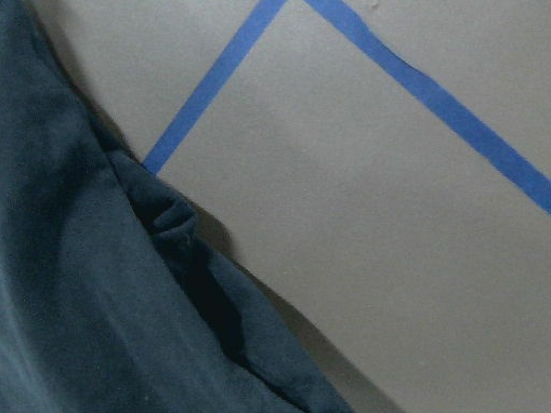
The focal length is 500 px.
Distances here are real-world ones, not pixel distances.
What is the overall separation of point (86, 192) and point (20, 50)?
80 mm

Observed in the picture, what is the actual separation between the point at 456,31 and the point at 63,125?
0.175 meters

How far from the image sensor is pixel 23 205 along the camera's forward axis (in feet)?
0.709

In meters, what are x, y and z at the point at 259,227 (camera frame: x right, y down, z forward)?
(-0.007, 0.010, 0.231)

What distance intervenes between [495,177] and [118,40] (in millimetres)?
186

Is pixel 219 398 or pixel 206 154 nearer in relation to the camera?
pixel 219 398

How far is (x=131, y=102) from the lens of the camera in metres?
0.249

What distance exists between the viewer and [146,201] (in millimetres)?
233

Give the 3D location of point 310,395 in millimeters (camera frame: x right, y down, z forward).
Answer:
(14, 74, 196)

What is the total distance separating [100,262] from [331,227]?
101 millimetres

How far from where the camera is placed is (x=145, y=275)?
0.214 m

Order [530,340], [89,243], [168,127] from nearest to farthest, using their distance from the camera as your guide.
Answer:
[530,340], [89,243], [168,127]

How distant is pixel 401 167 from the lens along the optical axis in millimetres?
208

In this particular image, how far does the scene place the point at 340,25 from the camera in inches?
8.34

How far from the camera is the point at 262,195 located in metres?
0.229

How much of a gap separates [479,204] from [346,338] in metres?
0.081

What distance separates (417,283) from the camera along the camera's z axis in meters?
0.209

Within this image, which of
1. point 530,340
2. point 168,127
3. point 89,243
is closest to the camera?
point 530,340

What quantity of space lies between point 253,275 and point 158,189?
0.196 ft

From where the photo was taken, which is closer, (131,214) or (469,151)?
(469,151)

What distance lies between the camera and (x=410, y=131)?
0.205 m

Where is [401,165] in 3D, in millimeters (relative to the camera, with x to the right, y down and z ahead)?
(52, -17, 208)
